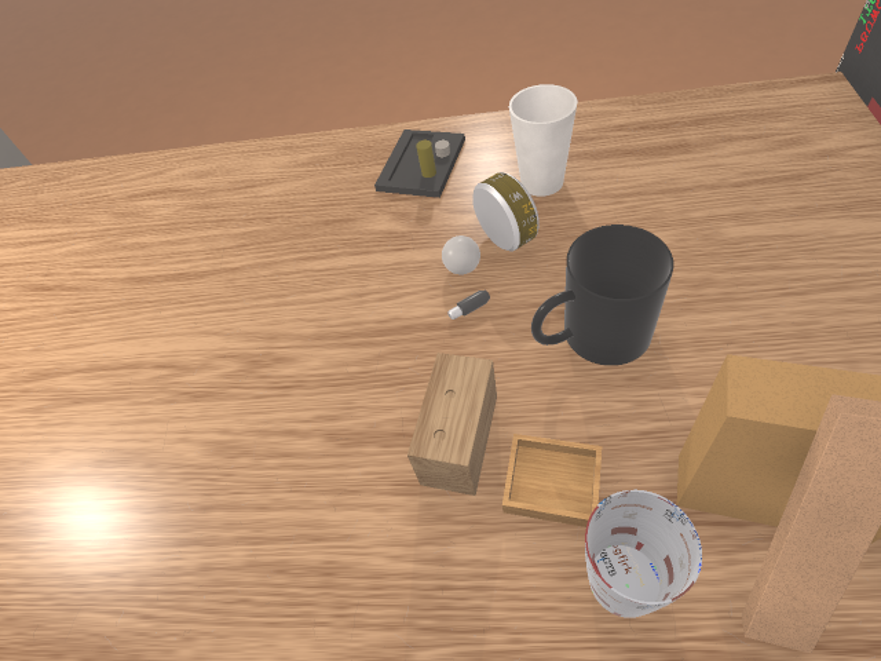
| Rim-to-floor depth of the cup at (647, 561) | 96 millimeters |
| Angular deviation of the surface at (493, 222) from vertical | 0° |
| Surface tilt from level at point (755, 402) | 0° |
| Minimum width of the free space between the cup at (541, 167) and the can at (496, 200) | 47 millimeters |
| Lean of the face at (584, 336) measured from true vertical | 1° |
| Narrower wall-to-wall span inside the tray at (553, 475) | 57 millimeters |
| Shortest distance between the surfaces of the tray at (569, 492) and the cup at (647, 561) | 15 millimeters |
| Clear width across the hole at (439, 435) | 11 millimeters |
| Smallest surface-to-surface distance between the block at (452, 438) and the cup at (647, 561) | 102 millimeters |
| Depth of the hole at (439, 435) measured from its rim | 3 millimeters |
